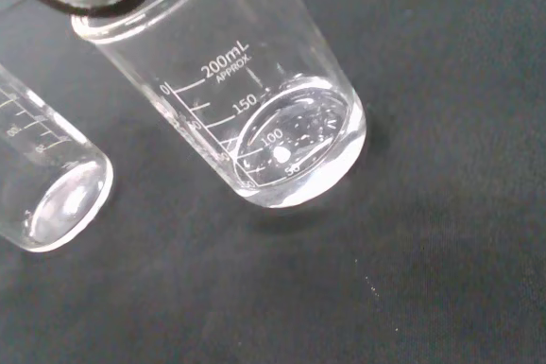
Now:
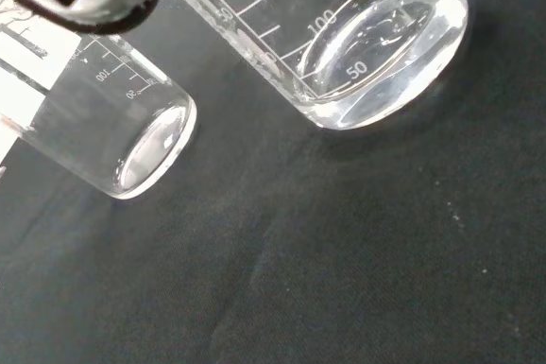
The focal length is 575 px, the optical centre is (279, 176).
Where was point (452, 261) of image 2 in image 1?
[372, 322]
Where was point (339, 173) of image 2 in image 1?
[272, 245]
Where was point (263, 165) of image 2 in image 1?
[196, 231]
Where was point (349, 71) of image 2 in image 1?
[285, 169]
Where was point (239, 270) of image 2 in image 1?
[188, 326]
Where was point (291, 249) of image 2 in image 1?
[237, 308]
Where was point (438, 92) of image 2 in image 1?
[347, 187]
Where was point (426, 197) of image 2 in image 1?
[348, 271]
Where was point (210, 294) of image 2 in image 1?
[161, 347]
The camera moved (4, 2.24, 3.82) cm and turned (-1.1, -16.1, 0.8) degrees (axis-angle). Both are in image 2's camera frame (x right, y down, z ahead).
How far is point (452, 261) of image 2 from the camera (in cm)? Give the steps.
Same point in image 1: (372, 322)
Lens distortion: small
With the camera's turn undone = (372, 322) rotated by (1.1, 16.1, -0.8) degrees = (552, 320)
Shift in x = 552 − 452 = 100 px
Pixels from centre = 552 − 279 = 273 px
Depth = (focal length × move right − pixels from centre × move ahead) / shift = (575 × 4 − 273 × 3.82) / 100 = (2300 − 1042.86) / 100 = 1257.14 / 100 = 12.6 cm
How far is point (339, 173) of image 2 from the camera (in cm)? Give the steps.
Same point in image 1: (272, 245)
Lens distortion: small
With the camera's turn undone = (272, 245) rotated by (1.1, 16.1, -0.8) degrees = (438, 235)
Shift in x = 438 − 339 = 99 px
Pixels from centre = 438 − 279 = 159 px
Depth = (focal length × move right − pixels from centre × move ahead) / shift = (575 × 4 − 159 × 3.82) / 99 = (2300 − 607.38) / 99 = 1692.62 / 99 = 17.1 cm
